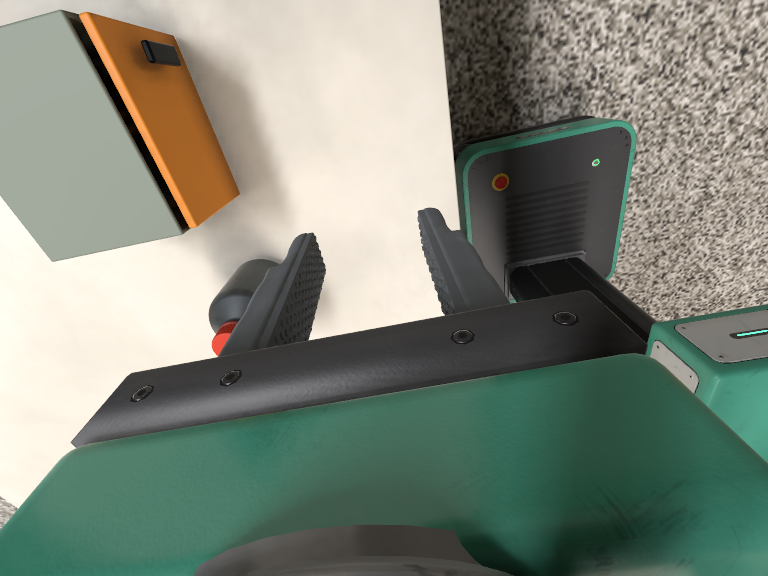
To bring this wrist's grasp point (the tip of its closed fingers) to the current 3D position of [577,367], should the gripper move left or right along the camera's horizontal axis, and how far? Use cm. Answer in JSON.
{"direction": "right", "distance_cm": 4.0}

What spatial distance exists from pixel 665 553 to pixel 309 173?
0.405 meters

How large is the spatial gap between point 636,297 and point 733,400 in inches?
54.50

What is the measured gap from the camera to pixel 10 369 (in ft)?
1.735

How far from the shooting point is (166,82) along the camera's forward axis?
11.69 inches

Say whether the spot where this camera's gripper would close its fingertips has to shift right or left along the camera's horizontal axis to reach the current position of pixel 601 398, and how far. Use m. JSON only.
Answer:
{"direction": "right", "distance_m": 0.040}

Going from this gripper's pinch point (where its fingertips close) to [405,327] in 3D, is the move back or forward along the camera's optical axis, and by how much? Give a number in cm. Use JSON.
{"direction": "back", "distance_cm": 10.8}

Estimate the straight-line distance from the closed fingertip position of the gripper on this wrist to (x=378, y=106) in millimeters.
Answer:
240

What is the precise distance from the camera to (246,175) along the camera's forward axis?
389 mm

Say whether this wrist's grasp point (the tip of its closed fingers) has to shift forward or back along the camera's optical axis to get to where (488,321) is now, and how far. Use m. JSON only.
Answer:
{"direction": "back", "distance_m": 0.112}

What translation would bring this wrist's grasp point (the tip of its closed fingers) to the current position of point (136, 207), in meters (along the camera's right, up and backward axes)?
(-0.202, 0.043, -0.101)

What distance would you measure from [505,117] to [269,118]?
3.156ft

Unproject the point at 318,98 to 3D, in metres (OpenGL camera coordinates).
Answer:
(-0.068, 0.198, -0.351)

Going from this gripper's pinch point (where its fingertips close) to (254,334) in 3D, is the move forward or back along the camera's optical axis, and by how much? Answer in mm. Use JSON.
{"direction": "back", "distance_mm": 80}

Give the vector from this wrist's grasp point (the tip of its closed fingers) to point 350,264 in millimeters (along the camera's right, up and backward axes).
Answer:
(-37, 6, -266)

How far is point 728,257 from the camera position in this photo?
1.359 metres

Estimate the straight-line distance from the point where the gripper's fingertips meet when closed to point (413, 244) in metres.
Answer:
0.259

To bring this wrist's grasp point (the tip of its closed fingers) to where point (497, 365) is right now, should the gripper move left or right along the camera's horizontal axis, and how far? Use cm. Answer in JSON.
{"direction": "right", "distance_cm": 2.8}

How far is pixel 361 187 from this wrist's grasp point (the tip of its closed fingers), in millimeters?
235

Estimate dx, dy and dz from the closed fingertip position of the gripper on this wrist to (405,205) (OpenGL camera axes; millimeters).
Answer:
(34, 75, -227)
